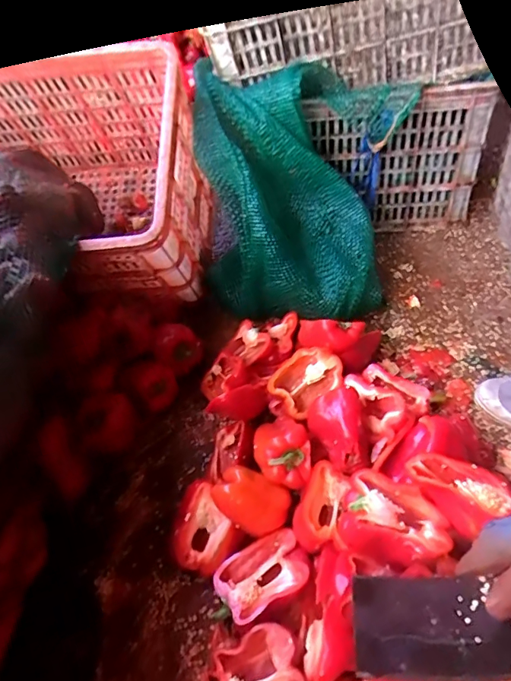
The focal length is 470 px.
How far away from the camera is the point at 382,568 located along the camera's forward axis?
1.563ft

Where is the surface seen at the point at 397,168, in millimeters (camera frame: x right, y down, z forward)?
(270, -328, 886)

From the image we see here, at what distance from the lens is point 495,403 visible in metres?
0.644

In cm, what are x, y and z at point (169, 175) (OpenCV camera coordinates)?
(-12.4, -23.7, 67.0)

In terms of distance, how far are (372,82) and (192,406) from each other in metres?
0.635

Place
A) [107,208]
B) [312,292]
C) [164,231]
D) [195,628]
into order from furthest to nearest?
[107,208] > [312,292] > [164,231] > [195,628]

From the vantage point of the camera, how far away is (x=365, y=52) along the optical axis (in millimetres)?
772

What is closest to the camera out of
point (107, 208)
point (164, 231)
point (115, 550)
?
point (115, 550)

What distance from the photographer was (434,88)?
75.9cm

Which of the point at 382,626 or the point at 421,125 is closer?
the point at 382,626

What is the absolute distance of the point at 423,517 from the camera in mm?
506

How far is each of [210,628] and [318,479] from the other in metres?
0.202

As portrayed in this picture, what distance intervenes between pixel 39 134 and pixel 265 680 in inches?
35.81

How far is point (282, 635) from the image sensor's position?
1.516 feet

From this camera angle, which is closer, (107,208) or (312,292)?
(312,292)

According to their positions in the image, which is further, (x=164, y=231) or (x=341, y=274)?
(x=341, y=274)

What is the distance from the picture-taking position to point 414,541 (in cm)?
45.4

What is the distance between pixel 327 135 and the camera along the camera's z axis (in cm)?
85.2

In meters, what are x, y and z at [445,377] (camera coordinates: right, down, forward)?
(0.297, 0.058, 0.728)

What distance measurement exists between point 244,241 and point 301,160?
0.557 ft

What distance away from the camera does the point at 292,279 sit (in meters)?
0.758

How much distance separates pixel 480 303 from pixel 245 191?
0.459 meters

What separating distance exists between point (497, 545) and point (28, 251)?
59.3cm
